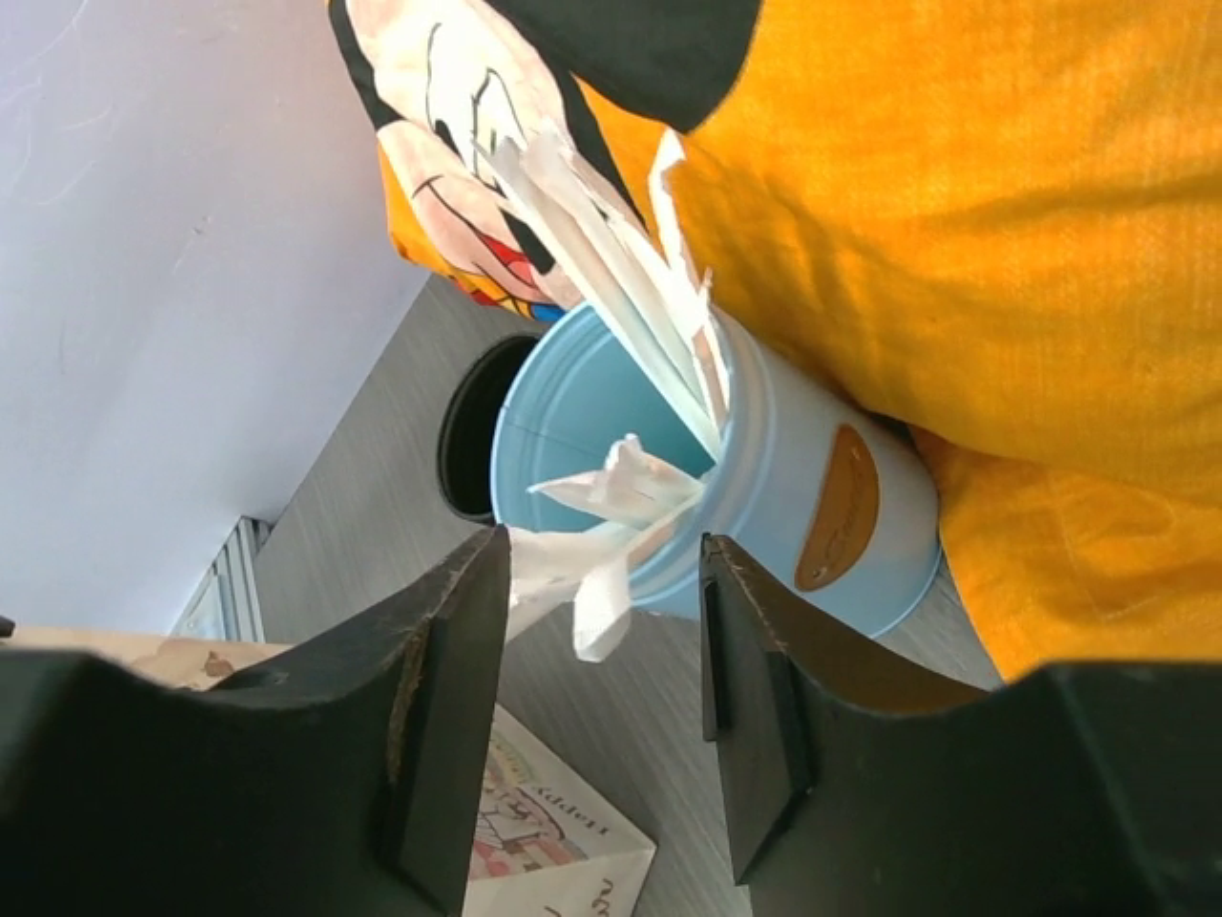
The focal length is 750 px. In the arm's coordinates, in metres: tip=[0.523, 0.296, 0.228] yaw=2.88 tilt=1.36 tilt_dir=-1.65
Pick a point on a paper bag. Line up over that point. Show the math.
Paper bag: pixel (558, 854)
Where the gripper would land: (948, 668)
Error right in the picture ≈ -0.172 m
Error up in the picture ≈ -0.072 m
Picture right, in the arm's axes = (cos(yaw), sin(yaw)) = (cos(2.88), sin(2.88)) = (-0.966, 0.259)
Picture up, in the arm's axes = (-sin(yaw), cos(yaw)) = (-0.259, -0.966)
Move = error right × picture right + error up × picture up = -0.172 × (-0.966, 0.259) + (-0.072) × (-0.259, -0.966) = (0.185, 0.025) m
Goal = tip + move = (0.523, 0.296) + (0.185, 0.025) = (0.708, 0.321) m
Distance to move = √(0.185² + 0.025²) = 0.187 m
Lined up before moving (within 0.02 m)? 0.187 ≥ 0.02, so no
